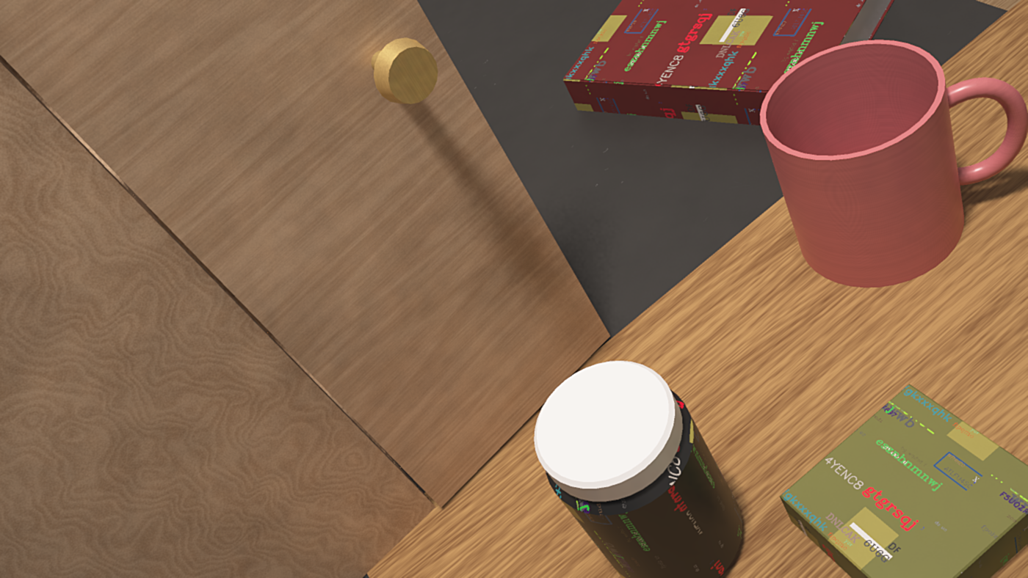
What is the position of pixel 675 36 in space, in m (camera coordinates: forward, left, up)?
(0.705, -0.120, 0.188)

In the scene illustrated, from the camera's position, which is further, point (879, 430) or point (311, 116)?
point (879, 430)

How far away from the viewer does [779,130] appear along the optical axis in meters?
0.525

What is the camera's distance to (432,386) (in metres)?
0.509

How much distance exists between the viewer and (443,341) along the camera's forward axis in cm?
50.1

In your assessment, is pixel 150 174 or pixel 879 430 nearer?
pixel 150 174

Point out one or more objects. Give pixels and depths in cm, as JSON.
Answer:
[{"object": "mug", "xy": [888, 185], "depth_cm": 46.9}]

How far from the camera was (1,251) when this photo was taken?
1.184 ft

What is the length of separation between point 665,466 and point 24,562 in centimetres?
28.5

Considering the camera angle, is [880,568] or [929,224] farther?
[929,224]

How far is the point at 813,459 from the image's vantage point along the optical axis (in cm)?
47.4

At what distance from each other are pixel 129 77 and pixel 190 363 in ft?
0.435

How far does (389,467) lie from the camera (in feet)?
1.709

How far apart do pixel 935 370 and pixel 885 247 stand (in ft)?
0.225

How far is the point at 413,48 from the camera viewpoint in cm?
39.1

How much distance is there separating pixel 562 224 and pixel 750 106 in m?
0.151

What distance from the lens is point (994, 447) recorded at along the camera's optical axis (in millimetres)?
412

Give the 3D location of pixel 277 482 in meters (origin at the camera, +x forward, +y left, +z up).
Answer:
(0.481, 0.120, -0.098)
